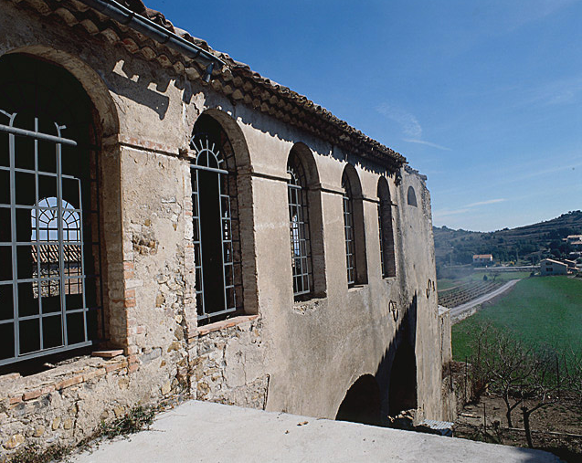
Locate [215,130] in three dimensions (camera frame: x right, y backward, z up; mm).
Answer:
(-1027, -5741, 1374)

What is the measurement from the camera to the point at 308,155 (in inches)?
295

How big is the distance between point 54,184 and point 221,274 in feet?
13.5

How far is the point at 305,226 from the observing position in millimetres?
7746

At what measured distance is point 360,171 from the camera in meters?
9.49

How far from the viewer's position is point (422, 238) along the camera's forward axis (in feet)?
44.9

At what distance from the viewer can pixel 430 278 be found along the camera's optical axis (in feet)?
45.8

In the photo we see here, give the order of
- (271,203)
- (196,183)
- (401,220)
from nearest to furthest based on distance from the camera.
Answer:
1. (196,183)
2. (271,203)
3. (401,220)

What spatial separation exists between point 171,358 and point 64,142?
7.51 feet

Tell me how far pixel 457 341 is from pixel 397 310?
2969cm

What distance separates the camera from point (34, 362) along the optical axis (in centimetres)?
389

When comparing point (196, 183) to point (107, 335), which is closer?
point (107, 335)

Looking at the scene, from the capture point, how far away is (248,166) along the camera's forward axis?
5.77 meters

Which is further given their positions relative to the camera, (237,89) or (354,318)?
(354,318)

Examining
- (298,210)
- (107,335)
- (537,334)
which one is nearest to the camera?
(107,335)

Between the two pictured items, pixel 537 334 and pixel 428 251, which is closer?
pixel 428 251

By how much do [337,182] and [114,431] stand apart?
5930 mm

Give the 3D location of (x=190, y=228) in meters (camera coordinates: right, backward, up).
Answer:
(-1.11, -4.66, 0.03)

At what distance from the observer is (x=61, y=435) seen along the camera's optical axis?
3.26m

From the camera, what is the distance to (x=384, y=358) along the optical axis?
981 cm

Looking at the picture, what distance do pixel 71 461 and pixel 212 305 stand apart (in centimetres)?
364

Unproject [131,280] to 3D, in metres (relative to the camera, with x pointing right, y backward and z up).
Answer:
(-1.49, -3.96, -0.46)

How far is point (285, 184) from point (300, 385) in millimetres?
3081
